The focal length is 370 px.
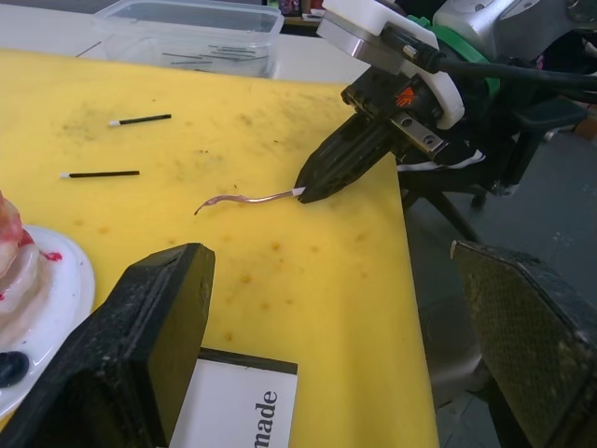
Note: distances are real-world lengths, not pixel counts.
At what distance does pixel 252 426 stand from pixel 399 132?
0.17 m

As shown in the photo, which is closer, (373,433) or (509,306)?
(509,306)

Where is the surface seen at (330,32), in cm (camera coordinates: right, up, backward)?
(2.0, 10.2, -19.5)

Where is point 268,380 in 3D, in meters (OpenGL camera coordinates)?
(-0.011, -0.065, -0.153)

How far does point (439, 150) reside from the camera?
0.20m

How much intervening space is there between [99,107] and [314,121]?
19.5cm

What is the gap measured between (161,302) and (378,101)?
0.19 meters

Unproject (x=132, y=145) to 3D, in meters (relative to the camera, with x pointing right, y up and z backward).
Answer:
(-0.127, 0.062, -0.289)

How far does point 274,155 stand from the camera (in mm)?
293

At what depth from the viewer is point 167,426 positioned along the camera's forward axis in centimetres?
6.6

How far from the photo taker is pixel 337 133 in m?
0.25

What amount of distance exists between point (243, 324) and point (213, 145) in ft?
0.55

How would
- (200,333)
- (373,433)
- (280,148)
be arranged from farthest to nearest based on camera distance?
(280,148)
(373,433)
(200,333)

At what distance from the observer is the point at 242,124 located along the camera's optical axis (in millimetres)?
328

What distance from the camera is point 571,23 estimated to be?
221 mm

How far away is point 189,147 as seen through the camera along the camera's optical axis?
294mm

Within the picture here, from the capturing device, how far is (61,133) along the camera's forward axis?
11.64 inches

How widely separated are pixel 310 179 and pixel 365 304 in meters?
0.09

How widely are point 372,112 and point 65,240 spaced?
0.608 ft

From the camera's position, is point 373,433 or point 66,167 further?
point 66,167

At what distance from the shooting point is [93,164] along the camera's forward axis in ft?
0.88

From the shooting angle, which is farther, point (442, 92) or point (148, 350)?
point (442, 92)

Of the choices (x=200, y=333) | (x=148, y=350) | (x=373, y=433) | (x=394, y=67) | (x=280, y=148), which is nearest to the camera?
(x=148, y=350)
